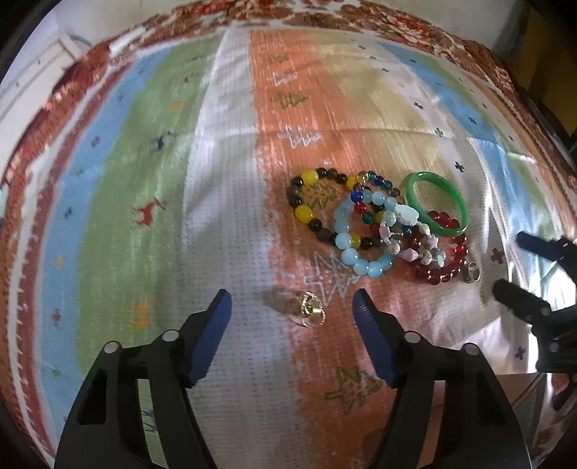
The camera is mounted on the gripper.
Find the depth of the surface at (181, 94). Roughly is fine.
~23 centimetres.
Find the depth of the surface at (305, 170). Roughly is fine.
~18 centimetres.
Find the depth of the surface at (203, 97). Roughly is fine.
~22 centimetres.
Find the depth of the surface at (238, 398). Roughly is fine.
~11 centimetres.
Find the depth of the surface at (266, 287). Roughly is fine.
~14 centimetres.
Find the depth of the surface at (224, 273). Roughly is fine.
~14 centimetres.
